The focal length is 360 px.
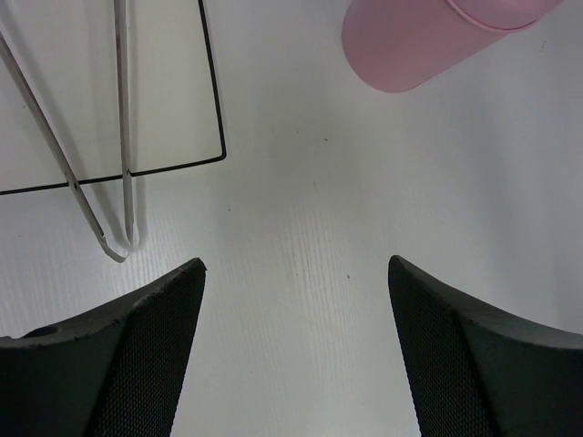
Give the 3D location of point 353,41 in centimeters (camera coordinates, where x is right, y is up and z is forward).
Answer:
(5.4, 16.7, 33.1)

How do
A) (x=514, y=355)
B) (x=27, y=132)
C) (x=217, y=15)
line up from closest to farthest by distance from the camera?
(x=514, y=355), (x=27, y=132), (x=217, y=15)

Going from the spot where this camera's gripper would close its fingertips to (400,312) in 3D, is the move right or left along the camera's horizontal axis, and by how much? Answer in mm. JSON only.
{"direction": "right", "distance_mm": 40}

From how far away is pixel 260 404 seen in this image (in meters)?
0.34

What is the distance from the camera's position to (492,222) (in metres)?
0.39

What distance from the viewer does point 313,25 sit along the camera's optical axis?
0.34 metres

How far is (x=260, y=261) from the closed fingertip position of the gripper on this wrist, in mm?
191

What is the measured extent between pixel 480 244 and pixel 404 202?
0.11 meters

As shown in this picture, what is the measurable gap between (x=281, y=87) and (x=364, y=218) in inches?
5.88

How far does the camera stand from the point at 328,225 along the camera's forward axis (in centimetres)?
35.0

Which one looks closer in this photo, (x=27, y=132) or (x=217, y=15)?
(x=27, y=132)

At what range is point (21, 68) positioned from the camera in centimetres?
27.8

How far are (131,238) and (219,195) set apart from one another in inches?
3.32

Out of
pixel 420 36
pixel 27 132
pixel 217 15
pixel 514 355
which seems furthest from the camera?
pixel 217 15

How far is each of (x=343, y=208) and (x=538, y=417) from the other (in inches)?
11.68

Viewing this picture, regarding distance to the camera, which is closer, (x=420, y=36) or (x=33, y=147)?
(x=420, y=36)

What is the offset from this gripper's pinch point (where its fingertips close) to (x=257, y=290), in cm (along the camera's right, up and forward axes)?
(-3.5, -4.8, 18.8)

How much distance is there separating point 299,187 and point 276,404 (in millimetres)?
213

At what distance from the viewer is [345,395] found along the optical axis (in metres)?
0.36

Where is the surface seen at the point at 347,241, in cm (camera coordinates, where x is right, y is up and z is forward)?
(5.1, -2.1, 35.6)

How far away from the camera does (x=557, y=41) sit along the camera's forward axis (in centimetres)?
40.4

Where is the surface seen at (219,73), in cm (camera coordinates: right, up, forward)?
(-7.0, 13.3, 32.0)

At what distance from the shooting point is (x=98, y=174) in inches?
11.64

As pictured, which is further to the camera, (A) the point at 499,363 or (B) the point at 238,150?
(B) the point at 238,150

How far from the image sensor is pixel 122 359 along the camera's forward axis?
80 mm

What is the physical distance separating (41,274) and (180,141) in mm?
160

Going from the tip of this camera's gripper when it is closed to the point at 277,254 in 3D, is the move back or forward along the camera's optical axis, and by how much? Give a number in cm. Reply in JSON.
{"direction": "forward", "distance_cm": 19.1}
